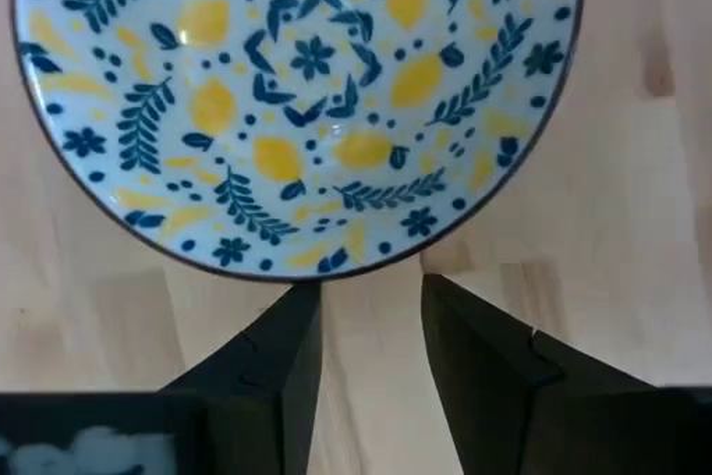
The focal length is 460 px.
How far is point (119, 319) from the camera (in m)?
0.160
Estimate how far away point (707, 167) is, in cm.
14.2
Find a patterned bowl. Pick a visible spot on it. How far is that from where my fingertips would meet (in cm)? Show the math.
Where the fingertips would meet: pixel (383, 299), depth ~ 10.9 cm
Patterned bowl: pixel (293, 114), depth ~ 14.0 cm
Forward = object depth - fingertip depth = 14.0 - 10.9 = 3.1 cm
Right of the fingertips ~ -2.5 cm
Down from the fingertips ~ -5.2 cm
Distance = sqrt(forward**2 + right**2 + down**2) = sqrt(3.1**2 + (-2.5)**2 + (-5.2)**2) = 6.5 cm
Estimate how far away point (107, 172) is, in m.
0.107
